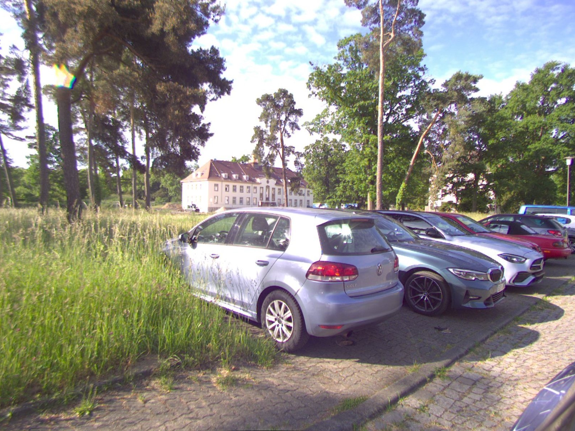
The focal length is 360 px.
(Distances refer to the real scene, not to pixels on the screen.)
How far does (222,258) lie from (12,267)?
2209 mm

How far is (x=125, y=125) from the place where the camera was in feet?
37.8

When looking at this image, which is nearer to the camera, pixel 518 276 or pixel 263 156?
pixel 518 276

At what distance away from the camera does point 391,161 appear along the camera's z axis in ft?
176

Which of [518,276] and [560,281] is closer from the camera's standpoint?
[518,276]

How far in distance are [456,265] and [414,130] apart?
57457mm

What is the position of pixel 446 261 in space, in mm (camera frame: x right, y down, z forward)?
(2265, 632, 5245)

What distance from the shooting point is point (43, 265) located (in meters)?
3.59

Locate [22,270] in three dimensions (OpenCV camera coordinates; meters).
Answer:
(-2.49, 0.50, 3.22)

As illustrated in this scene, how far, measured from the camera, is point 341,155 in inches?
3150

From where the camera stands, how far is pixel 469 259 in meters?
5.27

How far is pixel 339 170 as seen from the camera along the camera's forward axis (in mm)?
78828

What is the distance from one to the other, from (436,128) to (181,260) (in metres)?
53.0

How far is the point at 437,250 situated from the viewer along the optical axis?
5526 millimetres

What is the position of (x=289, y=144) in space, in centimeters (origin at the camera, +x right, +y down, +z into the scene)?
(21, -1205, 6278)

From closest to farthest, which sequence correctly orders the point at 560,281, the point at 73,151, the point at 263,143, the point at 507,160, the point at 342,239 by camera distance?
the point at 342,239 < the point at 560,281 < the point at 73,151 < the point at 263,143 < the point at 507,160

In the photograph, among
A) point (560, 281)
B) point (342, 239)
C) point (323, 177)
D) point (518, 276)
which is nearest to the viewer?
point (342, 239)

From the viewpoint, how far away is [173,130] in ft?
32.0

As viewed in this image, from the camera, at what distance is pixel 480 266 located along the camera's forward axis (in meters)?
5.19

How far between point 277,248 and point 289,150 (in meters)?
60.9

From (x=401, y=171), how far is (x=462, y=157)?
1416 cm

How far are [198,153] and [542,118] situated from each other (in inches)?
2710

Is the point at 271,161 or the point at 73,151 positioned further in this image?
the point at 271,161
